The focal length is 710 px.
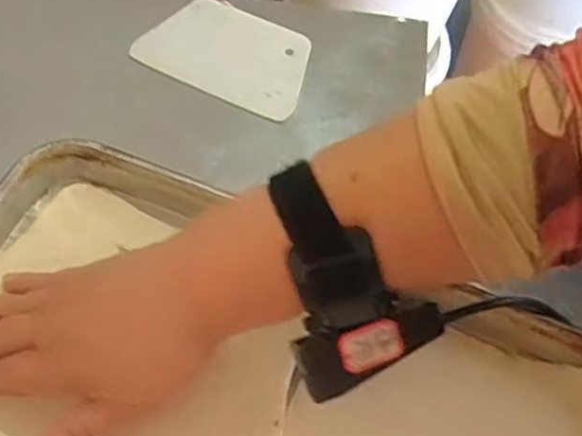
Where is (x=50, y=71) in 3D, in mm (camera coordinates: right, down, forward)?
(-200, -122, 576)

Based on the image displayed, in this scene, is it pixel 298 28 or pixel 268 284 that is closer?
pixel 268 284

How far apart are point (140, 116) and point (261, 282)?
306 mm

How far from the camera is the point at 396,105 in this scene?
59.3 cm

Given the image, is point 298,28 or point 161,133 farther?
point 298,28

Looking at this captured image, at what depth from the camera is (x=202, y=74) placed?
1.937ft

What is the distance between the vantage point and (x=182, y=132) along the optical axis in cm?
56.6

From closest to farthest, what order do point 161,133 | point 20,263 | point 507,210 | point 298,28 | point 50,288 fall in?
1. point 507,210
2. point 50,288
3. point 20,263
4. point 161,133
5. point 298,28

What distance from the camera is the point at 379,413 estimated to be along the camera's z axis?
37.2 cm

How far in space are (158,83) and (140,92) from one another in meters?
0.017

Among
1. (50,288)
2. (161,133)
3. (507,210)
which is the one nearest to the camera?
(507,210)

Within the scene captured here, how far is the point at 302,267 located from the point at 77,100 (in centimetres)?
34.5

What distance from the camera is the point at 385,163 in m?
0.293

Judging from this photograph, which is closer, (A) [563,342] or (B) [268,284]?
(B) [268,284]

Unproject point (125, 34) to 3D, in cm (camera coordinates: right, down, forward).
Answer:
(-14.3, -15.9, 60.2)

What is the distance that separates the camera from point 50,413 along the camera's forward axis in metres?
0.357

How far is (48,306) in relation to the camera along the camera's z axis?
1.155 feet

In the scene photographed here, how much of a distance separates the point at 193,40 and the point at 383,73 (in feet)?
0.542

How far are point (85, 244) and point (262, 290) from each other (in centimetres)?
15.7

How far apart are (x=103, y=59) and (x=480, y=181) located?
40.4cm

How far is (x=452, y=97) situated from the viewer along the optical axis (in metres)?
0.294

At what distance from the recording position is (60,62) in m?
0.580

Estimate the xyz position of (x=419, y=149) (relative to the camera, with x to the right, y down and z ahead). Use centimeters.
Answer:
(5.2, -2.8, 29.0)
